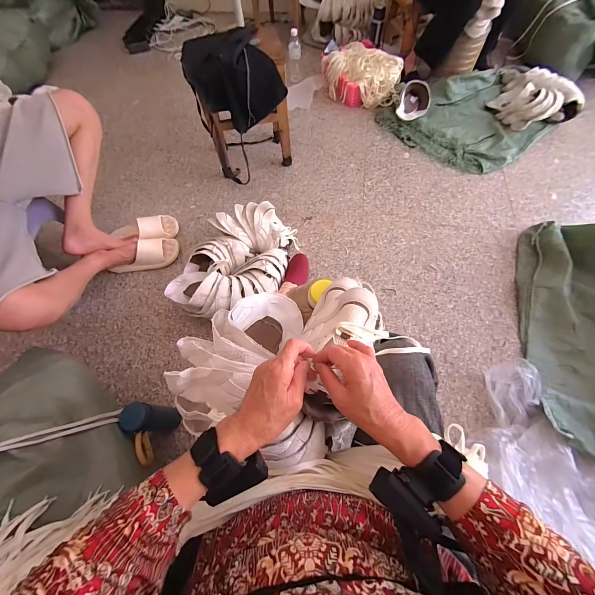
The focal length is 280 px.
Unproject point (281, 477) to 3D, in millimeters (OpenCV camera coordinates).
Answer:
(-23, 264, 406)

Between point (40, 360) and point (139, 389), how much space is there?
0.914ft

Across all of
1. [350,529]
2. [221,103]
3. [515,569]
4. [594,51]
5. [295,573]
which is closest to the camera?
[515,569]

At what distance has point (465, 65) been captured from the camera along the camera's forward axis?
134.8cm

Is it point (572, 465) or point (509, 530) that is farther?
point (572, 465)

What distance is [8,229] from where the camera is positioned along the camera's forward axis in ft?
2.035

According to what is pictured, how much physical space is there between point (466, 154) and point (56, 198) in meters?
1.696

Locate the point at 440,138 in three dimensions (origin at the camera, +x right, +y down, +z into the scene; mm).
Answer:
(662, -737, 1280)

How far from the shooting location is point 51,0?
1522 mm

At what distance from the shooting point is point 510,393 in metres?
0.790

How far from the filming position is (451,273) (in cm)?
101.5

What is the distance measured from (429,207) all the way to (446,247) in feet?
0.660

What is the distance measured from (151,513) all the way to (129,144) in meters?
1.678

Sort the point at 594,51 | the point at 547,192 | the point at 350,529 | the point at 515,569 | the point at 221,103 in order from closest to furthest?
1. the point at 515,569
2. the point at 350,529
3. the point at 221,103
4. the point at 547,192
5. the point at 594,51

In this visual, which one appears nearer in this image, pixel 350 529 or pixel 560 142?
pixel 350 529

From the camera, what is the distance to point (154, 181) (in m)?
1.234

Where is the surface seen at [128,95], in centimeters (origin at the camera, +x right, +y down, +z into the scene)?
(-96.3, -115.4, 157.5)

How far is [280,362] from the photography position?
31.9cm

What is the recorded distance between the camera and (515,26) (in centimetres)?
160.2

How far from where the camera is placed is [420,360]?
43.7cm

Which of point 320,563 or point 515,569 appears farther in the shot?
point 320,563

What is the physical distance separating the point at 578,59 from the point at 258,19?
1712 millimetres

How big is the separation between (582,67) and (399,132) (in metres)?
1.082
